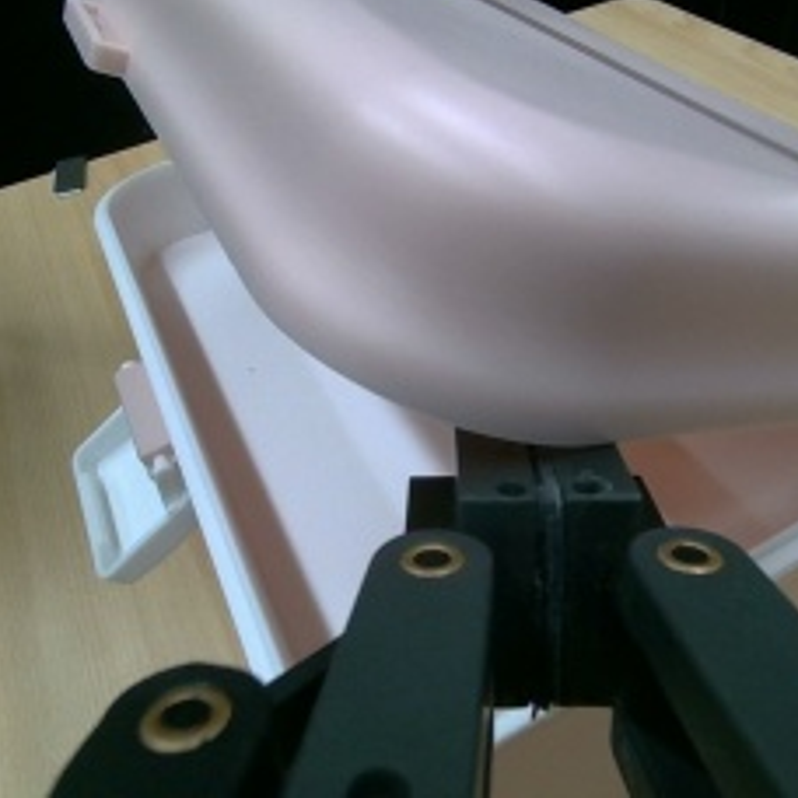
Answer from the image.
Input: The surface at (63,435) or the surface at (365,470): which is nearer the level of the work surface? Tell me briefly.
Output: The surface at (63,435) is lower.
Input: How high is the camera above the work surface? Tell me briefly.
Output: The camera is at 25.2 cm.
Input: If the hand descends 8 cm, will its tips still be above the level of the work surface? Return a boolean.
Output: true
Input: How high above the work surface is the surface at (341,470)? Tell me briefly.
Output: It's 10.4 cm up.
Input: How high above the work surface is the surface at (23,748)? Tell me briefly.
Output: Its height is 0.0 cm.
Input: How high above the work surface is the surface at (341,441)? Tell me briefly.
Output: Its height is 10.4 cm.
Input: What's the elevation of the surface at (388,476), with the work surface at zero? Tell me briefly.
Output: It's 10.4 cm up.
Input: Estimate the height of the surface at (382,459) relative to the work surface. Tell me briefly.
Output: Its height is 10.4 cm.
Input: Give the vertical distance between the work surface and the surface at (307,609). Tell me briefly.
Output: It's 10.5 cm up.
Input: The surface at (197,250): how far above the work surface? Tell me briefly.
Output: Its height is 10.5 cm.
